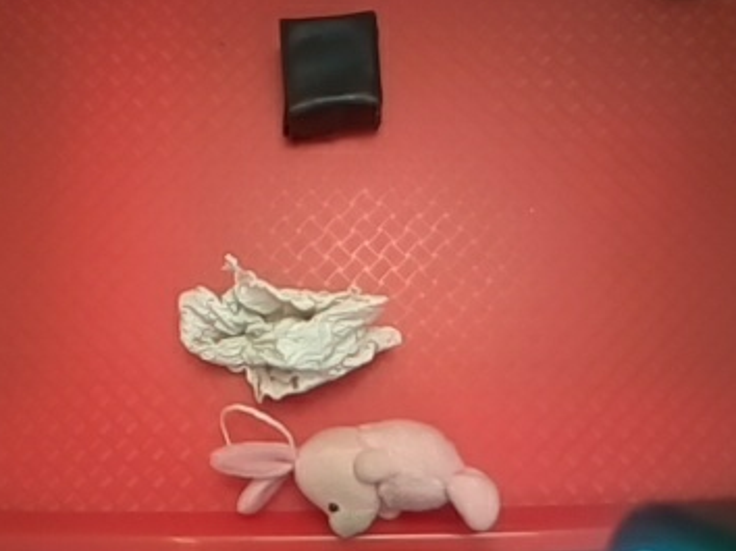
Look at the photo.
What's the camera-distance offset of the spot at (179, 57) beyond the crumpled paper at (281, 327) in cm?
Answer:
4.2
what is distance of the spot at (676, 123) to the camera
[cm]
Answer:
31.8
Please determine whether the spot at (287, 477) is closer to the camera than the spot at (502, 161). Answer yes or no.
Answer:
yes
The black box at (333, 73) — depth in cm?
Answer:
30.0
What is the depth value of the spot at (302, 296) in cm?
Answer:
27.9
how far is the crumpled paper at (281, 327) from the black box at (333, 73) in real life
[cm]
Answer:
11.0
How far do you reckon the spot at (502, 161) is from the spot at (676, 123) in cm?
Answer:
8.3
